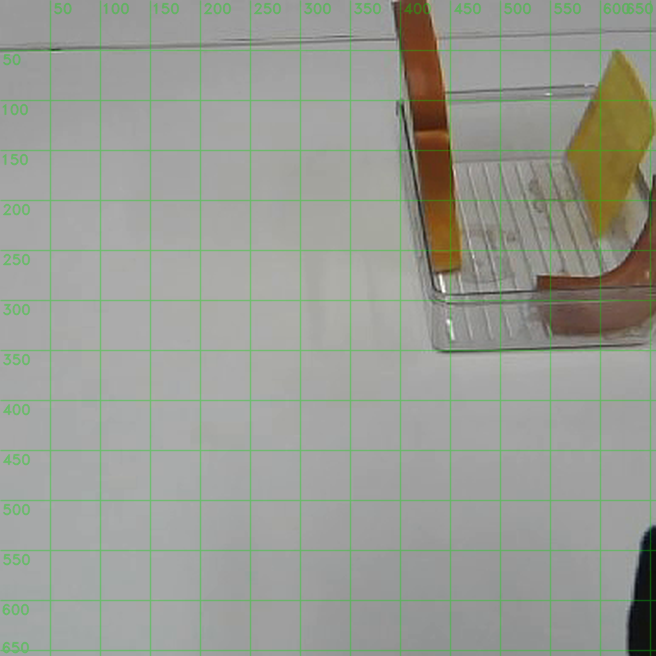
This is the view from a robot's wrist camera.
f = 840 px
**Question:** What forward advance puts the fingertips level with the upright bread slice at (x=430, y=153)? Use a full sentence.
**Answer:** The forward distance from the fingertips along the approach axis to the upright bread slice at (x=430, y=153) is 13.9 in.

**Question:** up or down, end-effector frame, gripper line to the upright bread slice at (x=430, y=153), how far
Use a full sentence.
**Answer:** To line the gripper up with the upright bread slice at (x=430, y=153) in its own frame, it must move 0.9 in up.

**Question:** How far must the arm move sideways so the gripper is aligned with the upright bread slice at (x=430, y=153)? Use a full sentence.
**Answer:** I need to move sideways to line up with the upright bread slice at (x=430, y=153), and the move is 3.0 in to the right.

